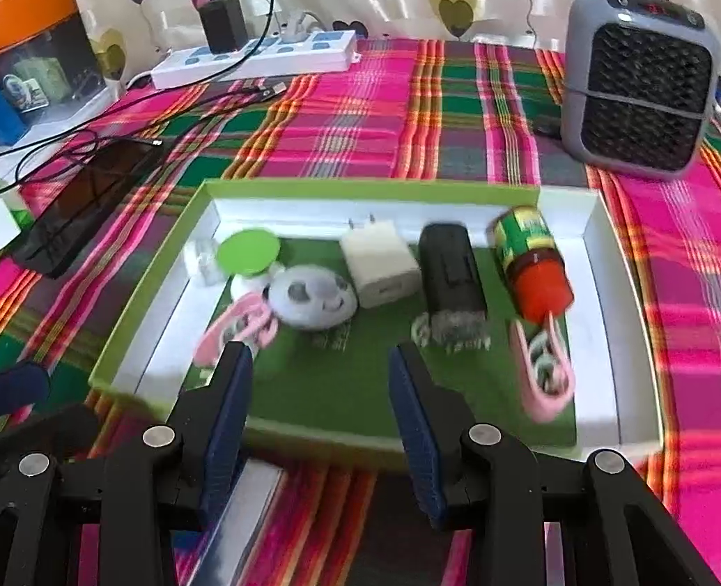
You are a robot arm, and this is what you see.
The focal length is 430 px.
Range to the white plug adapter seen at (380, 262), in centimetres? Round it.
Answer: 21 cm
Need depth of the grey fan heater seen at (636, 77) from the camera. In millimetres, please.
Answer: 208 mm
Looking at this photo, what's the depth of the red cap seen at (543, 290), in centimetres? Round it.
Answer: 19 cm
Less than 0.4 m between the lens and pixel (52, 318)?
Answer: yes
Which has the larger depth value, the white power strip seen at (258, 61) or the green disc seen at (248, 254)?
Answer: the white power strip
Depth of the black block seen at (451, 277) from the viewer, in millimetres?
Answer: 197 mm
